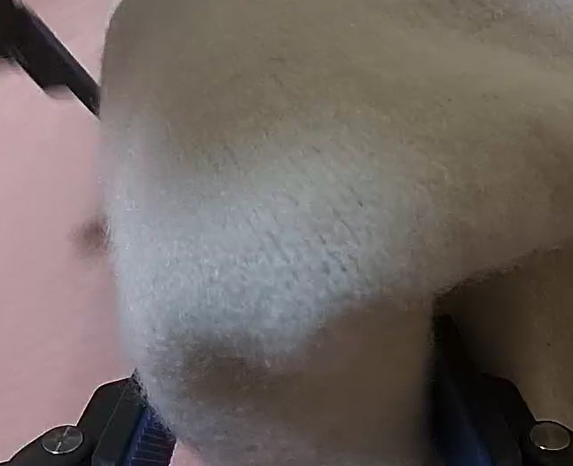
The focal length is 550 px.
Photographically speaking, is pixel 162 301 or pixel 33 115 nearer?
pixel 162 301

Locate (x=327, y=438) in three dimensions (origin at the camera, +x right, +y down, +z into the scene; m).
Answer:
(0.006, 0.032, 0.080)

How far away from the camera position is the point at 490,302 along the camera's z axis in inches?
3.89

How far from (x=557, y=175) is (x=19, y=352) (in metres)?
0.184

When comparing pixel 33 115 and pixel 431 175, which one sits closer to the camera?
pixel 431 175

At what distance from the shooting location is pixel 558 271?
100mm

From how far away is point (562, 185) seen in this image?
0.065 metres

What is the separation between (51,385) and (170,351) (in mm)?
118

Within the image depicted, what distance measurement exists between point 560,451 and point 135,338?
65 millimetres

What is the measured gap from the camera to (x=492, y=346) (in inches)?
3.84

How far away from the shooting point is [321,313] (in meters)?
0.063

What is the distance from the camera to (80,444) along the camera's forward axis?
0.256 ft

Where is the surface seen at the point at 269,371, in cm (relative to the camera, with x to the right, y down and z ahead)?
(-0.2, 1.8, 7.0)

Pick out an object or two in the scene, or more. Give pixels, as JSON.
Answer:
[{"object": "thick white fuzzy garment", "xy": [483, 105]}]

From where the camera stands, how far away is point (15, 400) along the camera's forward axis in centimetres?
16.5

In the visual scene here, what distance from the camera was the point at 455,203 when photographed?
6.2cm

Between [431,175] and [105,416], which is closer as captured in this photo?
[431,175]

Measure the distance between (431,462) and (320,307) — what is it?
2.03 inches
